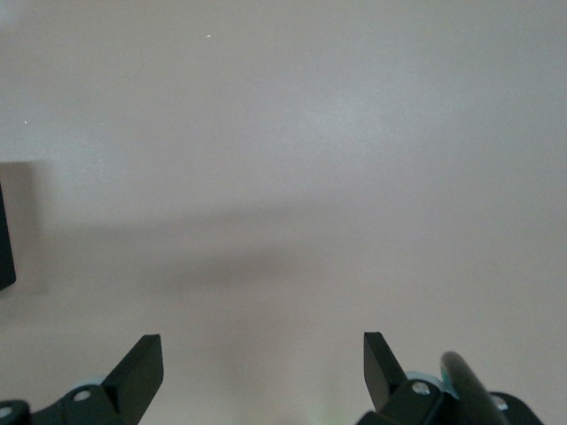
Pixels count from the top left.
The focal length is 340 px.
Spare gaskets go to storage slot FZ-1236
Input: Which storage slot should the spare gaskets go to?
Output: The spare gaskets should go to storage slot FZ-1236.
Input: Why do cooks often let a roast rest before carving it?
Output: Resting helps the meat hold on to its juices when it is cut.
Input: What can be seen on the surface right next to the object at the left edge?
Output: A soft shadow is on the surface next to that object.
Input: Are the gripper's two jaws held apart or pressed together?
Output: Held apart
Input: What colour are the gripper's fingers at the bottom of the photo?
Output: Black
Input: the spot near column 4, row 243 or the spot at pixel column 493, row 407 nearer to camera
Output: spot at pixel column 493, row 407
